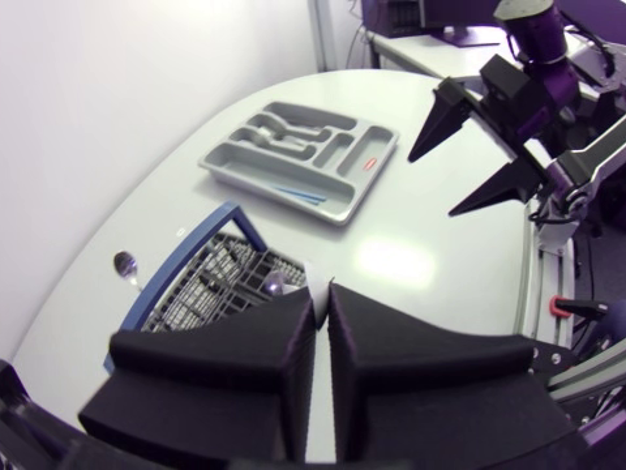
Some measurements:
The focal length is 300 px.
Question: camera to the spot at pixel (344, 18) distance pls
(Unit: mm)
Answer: 1224

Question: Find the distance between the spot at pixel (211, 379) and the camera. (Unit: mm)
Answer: 38

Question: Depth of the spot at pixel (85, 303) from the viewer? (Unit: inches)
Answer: 18.9

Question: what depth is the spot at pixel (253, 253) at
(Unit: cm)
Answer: 35.0

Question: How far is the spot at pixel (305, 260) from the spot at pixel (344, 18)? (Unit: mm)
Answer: 1381

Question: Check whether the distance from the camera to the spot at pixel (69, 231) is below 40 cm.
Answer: No.

